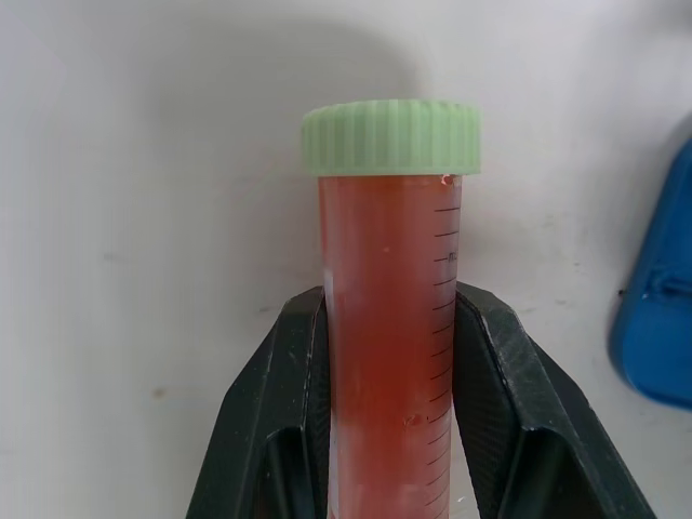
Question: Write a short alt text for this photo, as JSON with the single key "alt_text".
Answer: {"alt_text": "A capped tube of reddish liquid between two black gripper fingers above a white surface."}

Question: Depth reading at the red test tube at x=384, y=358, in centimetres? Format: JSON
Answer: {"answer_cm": 7.7}

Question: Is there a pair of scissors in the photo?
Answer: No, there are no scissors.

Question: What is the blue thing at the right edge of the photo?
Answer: It is a blue object with a rounded corner, only partly in view, and it's not clear what it is.

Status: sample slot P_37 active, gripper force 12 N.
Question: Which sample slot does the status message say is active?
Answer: The active sample slot is P_37.

